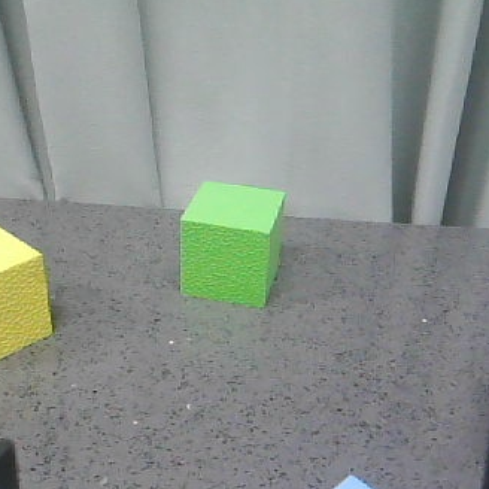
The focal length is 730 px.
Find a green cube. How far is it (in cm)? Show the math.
Position in the image: (231, 225)
Edges: (221, 300), (237, 185)
Size in pixels = sqrt((237 - 221)**2 + (300 - 185)**2) = 116 px
Real size ~ 8.2 cm
Distance = focal length * real size / size in pixels = 730 * 8.2 / 116 = 51.6 cm
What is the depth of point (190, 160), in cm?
60.5
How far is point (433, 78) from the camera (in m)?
0.563
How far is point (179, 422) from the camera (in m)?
0.410
